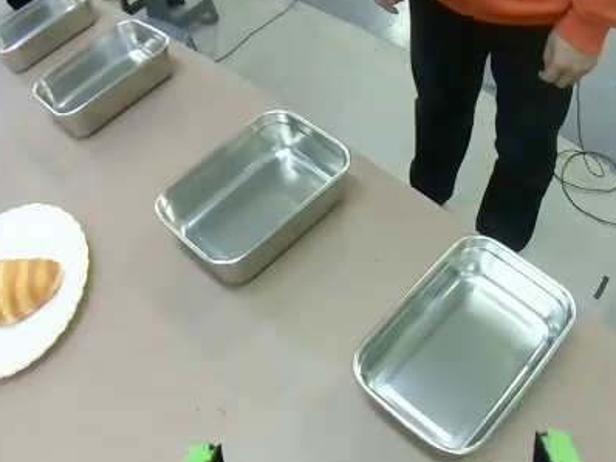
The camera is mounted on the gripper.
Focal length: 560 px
Hey, how wide's the container at column 454, row 357?
=> Approximately 14 cm
From this vantage point, how far off is the container at column 454, row 357?
=> Approximately 51 cm
The container at column 454, row 357 is how far from the croissant at column 11, row 290?
=> Approximately 45 cm
The croissant is how far from the camera?
=> Approximately 51 cm
